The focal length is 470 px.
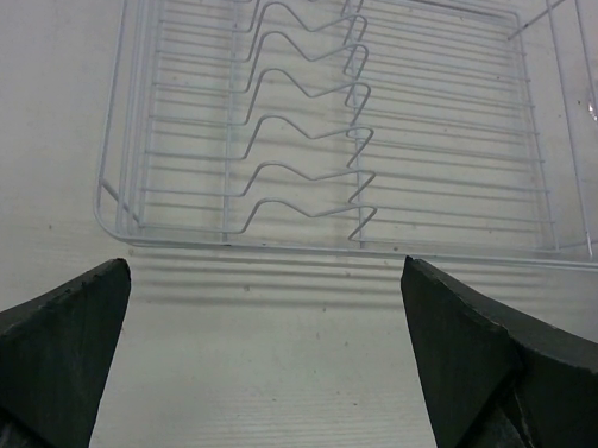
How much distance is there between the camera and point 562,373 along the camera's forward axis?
71 mm

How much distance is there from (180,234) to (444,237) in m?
0.231

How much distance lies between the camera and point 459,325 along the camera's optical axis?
105mm

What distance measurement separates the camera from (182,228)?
364mm

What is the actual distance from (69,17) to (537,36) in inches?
18.80

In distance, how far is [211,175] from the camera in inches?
14.98

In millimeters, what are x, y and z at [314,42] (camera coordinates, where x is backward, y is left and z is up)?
(-438, -14, 173)

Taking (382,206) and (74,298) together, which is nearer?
(74,298)

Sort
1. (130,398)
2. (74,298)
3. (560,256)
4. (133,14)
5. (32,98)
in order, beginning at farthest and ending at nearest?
(560,256) > (133,14) > (32,98) > (130,398) > (74,298)

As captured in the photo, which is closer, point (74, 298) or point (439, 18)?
point (74, 298)

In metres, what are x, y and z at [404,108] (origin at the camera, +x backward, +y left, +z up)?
(-0.444, -0.101, 0.110)

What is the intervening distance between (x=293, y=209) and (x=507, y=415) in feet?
1.022

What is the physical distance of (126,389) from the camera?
326 millimetres

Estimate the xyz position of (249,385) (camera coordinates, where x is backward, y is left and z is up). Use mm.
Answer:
(-348, 38, -121)

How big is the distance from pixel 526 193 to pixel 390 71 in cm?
17.7

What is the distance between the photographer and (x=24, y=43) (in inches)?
14.52

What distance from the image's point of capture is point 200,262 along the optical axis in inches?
14.23

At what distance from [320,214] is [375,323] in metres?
0.101

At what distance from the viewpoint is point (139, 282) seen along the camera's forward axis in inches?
13.64

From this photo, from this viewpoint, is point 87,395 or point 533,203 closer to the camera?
point 87,395

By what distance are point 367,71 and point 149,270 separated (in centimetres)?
27.2

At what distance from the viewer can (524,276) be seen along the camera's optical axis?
431 millimetres

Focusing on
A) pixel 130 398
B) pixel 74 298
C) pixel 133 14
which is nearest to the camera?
pixel 74 298
